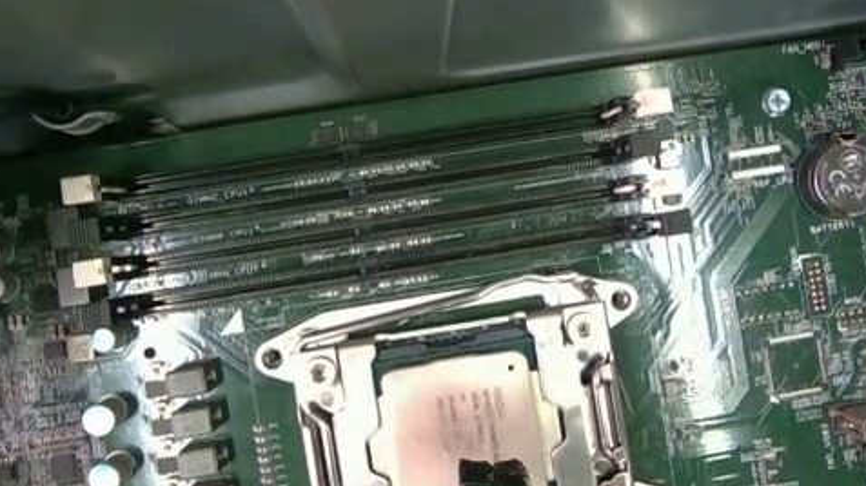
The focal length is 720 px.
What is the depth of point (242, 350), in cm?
19.0
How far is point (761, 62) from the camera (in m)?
0.198
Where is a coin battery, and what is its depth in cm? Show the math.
Position in the image: (846, 171)
Edge pixels: (841, 135), (841, 218)
Apparent size = 218 - 135 = 83 px
Actual size ≈ 2.2 cm
Depth = focal length * actual size / apparent size = 720 * 2.2 / 83 = 19.1 cm
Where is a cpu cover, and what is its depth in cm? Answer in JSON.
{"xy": [452, 338], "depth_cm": 18.7}
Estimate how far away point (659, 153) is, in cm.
18.4
